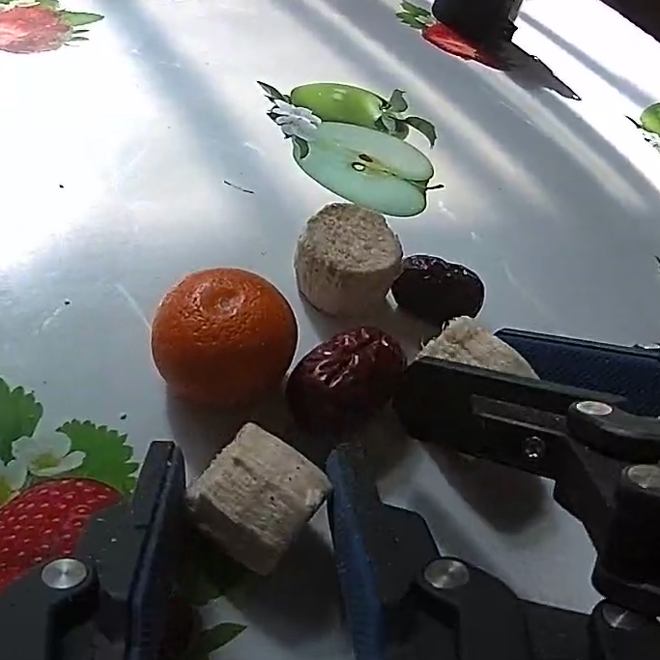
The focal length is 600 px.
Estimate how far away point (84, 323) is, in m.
0.144
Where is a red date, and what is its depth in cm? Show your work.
Position in the image: (348, 376)
Edges: (293, 415), (398, 345)
Size in the image = √((398 - 293)² + (415 - 345)²) = 126 px
Actual size ≈ 2.9 cm
Depth = focal length · actual size / size in the image = 600 · 2.9 / 126 = 13.8 cm
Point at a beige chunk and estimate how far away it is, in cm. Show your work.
Position in the image: (257, 493)
Edges: (210, 464), (299, 530)
Size in the image = √((299 - 210)² + (530 - 464)²) = 111 px
Actual size ≈ 2.0 cm
Depth = focal length · actual size / size in the image = 600 · 2.0 / 111 = 10.8 cm
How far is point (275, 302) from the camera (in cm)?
13.0
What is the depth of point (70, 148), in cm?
18.7
